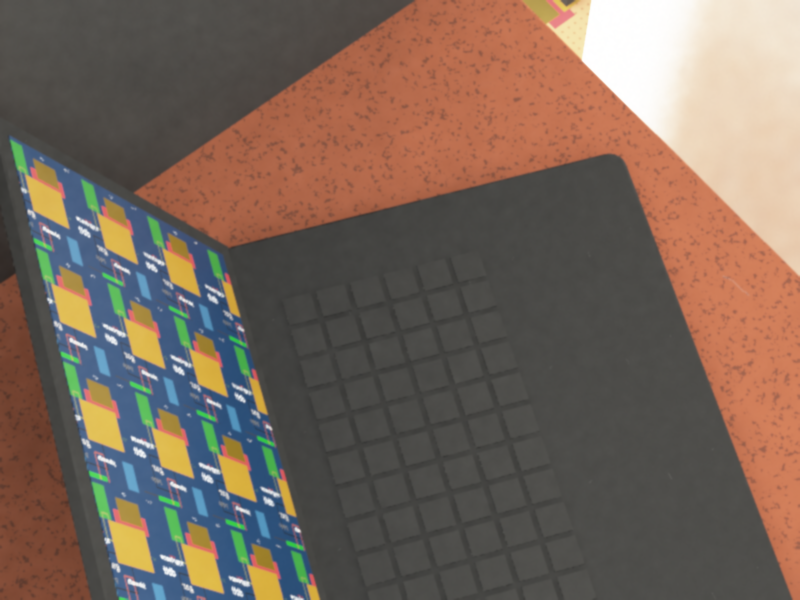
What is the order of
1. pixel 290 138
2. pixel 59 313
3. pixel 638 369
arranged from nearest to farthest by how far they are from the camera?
pixel 59 313 < pixel 638 369 < pixel 290 138

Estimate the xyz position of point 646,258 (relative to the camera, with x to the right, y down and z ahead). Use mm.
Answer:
(135, -23, 1154)

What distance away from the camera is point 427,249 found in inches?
45.49

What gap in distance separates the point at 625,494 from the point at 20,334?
13.27 inches

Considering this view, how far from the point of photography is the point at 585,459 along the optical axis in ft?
3.616

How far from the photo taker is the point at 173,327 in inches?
41.21

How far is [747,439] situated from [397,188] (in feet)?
0.787

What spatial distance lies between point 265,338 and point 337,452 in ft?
0.251

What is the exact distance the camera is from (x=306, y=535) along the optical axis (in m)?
1.080

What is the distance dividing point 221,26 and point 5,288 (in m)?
0.190

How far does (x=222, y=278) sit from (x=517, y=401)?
6.72 inches

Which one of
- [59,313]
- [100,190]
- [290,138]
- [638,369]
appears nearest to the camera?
[59,313]

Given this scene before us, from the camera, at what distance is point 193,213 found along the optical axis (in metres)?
1.178

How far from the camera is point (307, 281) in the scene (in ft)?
3.761

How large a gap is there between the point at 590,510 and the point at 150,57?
1.069ft

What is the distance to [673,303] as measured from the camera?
1.142 m

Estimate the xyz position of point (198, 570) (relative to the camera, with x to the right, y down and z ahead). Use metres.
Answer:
(-0.091, 0.123, 0.956)

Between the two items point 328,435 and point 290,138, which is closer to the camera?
point 328,435

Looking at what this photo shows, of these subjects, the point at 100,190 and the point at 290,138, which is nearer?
the point at 100,190

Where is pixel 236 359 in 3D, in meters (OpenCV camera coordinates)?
(-0.085, 0.031, 1.098)

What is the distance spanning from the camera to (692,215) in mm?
1180

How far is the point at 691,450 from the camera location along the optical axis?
1105 mm
